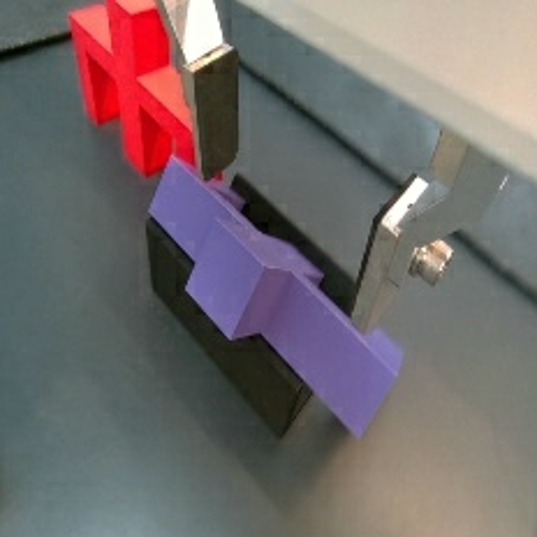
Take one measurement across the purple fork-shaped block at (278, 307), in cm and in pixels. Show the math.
True size ≈ 15.3 cm
Edges: (156, 198), (380, 399)
Apparent size = √((380 − 156)² + (399 − 198)²) = 301 px
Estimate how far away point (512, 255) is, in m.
0.319
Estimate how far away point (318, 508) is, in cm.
20.5
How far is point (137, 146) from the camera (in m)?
0.301
